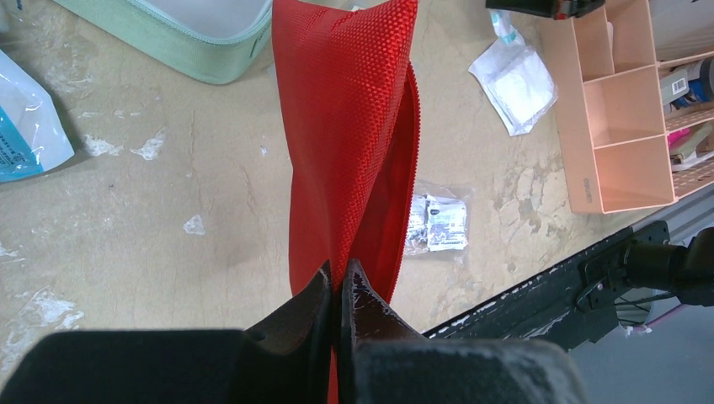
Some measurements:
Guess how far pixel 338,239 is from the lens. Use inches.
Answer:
Roughly 5 in.
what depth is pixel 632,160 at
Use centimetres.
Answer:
About 44 cm from the camera.
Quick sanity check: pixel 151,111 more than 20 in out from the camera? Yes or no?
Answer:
no
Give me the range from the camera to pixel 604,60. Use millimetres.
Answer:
The depth is 422 mm.
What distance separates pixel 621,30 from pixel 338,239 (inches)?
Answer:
approx 19 in
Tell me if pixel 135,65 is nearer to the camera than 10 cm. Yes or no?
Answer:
no
